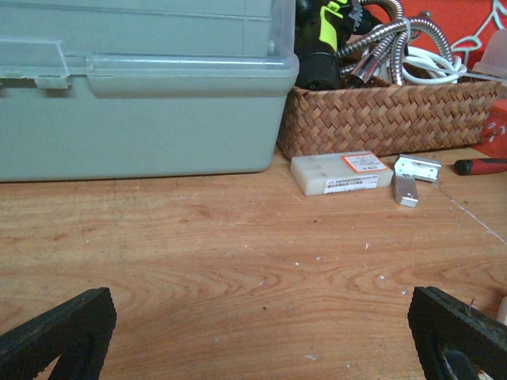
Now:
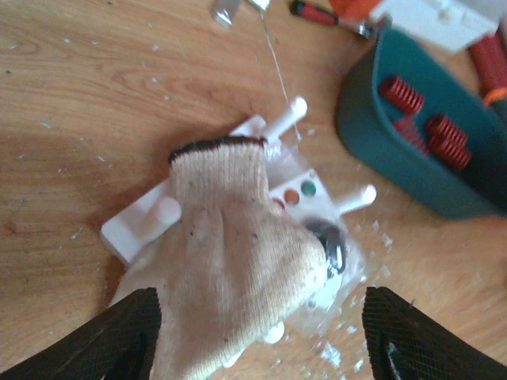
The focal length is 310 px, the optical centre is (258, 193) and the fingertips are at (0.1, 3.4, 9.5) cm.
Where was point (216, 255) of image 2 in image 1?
out of view
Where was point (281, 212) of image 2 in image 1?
out of view
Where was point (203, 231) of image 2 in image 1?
out of view
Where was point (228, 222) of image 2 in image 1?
out of view
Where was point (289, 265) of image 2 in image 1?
out of view
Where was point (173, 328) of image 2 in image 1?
out of view
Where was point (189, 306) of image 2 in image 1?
out of view
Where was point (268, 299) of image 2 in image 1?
out of view
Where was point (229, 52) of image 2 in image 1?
[431, 228]
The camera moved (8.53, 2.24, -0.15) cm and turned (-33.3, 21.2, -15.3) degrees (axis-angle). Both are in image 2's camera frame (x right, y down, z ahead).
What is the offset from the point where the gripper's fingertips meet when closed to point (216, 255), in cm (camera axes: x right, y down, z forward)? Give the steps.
In image 1: out of view, so can't triangulate
Depth ~ 16.4 cm
Right of the camera = (x - centre x) * depth / focal length = (216 - 258) * 16.4 / 310 = -2.2 cm
Down from the camera = (y - centre y) * depth / focal length = (255 - 193) * 16.4 / 310 = 3.3 cm
From the fingertips = (right, down, depth) - fingertips = (-2.2, 3.3, 16.4) - (0.1, 3.4, 9.5) = (-2.3, -0.1, 6.9) cm
Between the fingers? no
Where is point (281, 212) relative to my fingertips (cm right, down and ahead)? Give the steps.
In image 1: out of view, so can't triangulate
Depth ~ 18.0 cm
Right of the camera = (x - centre x) * depth / focal length = (281 - 258) * 18.0 / 310 = 1.3 cm
Down from the camera = (y - centre y) * depth / focal length = (212 - 193) * 18.0 / 310 = 1.1 cm
From the fingertips = (right, down, depth) - fingertips = (1.3, 1.1, 18.0) - (0.1, 3.4, 9.5) = (1.2, -2.3, 8.5) cm
Between the fingers? no
